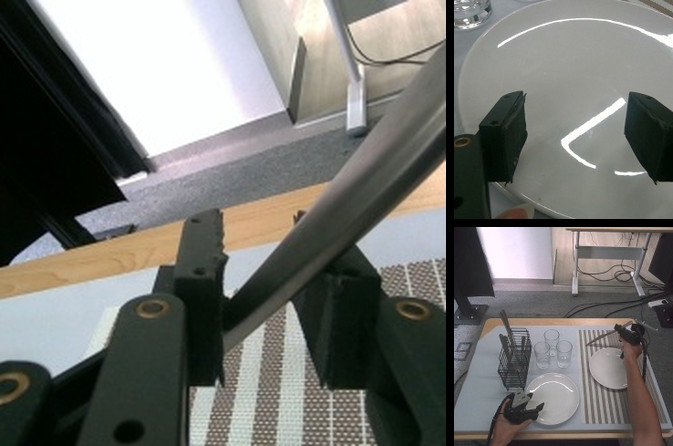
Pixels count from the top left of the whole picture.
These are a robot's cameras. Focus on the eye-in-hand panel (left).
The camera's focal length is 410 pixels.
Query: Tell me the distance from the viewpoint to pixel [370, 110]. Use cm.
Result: 146.3 cm.
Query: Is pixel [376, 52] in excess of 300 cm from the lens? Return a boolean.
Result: false
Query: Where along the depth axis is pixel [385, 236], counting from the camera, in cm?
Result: That's 21.6 cm.
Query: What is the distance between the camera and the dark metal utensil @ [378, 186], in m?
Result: Estimated at 0.062 m.
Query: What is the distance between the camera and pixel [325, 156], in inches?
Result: 55.1 in or so.
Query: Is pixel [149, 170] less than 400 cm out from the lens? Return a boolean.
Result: true
